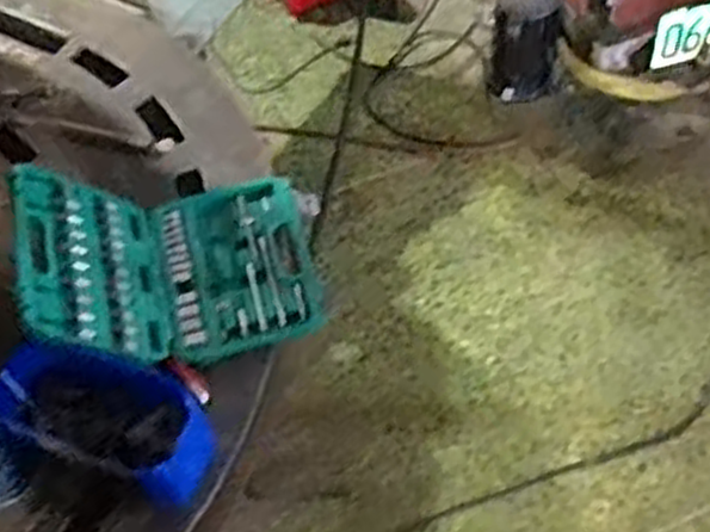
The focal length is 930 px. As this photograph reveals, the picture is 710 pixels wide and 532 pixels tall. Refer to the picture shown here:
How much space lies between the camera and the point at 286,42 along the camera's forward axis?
2.08 meters

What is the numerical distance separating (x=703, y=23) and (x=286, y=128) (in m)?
0.86

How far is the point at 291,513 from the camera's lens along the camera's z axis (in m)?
1.50

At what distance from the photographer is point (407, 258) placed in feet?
5.71

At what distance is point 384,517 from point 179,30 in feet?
2.86

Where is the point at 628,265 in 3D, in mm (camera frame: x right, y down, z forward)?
(504, -1, 1704)

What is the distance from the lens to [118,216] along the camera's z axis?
1.18 meters

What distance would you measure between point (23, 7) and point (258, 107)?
1.949 feet

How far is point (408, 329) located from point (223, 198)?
1.849ft

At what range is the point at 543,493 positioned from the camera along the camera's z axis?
1.52 m

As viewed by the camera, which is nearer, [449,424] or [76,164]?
[76,164]

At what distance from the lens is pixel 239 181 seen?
1.27 m

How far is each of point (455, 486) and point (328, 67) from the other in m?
0.98

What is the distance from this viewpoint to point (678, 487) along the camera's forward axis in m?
1.49

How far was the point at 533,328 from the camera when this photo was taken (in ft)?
5.40

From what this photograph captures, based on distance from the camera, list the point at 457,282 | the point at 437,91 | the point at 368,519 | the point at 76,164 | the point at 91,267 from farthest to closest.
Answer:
the point at 437,91, the point at 457,282, the point at 368,519, the point at 76,164, the point at 91,267

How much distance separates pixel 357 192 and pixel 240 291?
0.70m

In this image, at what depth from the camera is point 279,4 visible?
7.000 ft

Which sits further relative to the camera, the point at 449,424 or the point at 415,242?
the point at 415,242

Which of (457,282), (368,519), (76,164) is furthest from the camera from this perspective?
(457,282)

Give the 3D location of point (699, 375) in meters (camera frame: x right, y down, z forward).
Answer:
(0.596, 0.189, 1.594)

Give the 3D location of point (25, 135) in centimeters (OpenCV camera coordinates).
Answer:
(-45.8, -18.2, 130.5)

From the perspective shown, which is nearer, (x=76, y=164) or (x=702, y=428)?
(x=76, y=164)
